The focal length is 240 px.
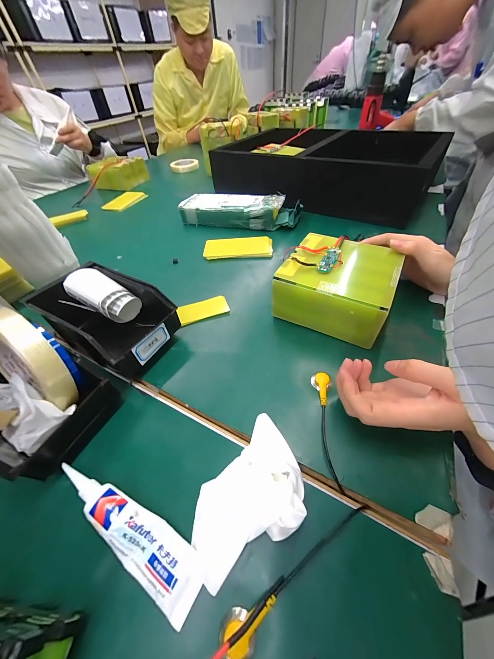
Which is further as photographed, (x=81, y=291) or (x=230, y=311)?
(x=230, y=311)

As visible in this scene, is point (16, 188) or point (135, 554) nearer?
point (135, 554)

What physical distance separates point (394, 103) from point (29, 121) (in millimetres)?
1831

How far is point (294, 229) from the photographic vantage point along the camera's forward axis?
1.843 ft

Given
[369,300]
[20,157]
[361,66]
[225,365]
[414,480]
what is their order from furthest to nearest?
[361,66]
[20,157]
[225,365]
[369,300]
[414,480]

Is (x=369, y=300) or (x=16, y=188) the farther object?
(x=16, y=188)

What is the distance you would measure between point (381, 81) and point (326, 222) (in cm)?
85.8

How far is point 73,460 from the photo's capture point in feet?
0.744

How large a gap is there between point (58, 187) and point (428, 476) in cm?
135.0

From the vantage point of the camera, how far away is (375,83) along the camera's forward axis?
93.8 cm

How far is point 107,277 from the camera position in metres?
0.342

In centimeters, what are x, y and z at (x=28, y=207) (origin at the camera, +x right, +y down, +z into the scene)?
(-32.2, -17.9, 34.6)

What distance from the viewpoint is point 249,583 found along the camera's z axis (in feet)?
0.564

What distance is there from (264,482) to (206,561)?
0.224 feet

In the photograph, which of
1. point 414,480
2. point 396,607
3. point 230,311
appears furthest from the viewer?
point 230,311

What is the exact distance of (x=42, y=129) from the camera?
0.855 m

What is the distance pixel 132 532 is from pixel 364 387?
0.814 ft

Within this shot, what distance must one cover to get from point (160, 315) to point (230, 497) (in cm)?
26.0

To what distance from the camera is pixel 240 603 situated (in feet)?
0.548

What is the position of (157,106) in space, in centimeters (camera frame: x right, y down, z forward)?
(-48.1, -119.4, 126.2)

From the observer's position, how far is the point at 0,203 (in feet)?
1.053

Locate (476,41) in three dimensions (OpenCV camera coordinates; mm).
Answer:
(662, -832, 680)

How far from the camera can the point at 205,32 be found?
1.018 meters
